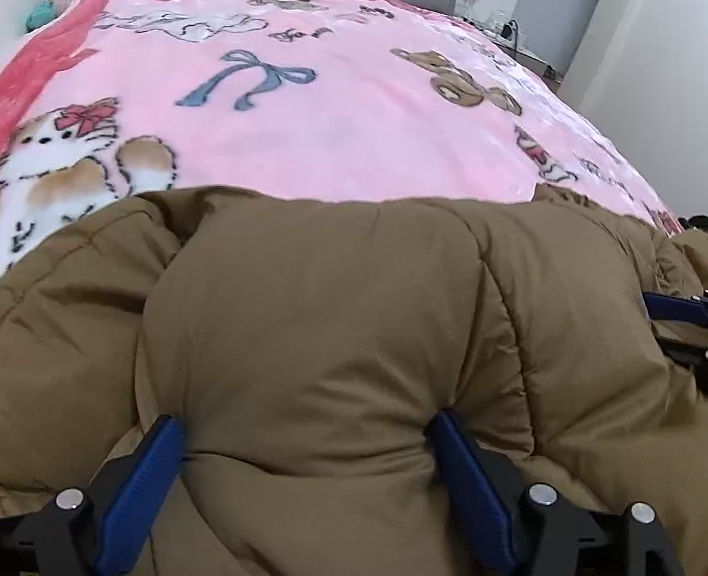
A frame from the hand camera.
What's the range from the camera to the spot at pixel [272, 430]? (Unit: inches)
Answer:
about 3.8 in
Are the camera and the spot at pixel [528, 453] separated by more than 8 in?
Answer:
no
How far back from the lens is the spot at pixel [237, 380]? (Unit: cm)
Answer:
about 10.1 cm
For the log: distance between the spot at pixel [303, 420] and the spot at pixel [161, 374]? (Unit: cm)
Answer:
about 4.8 cm
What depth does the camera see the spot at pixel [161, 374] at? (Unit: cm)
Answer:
about 10.5 cm
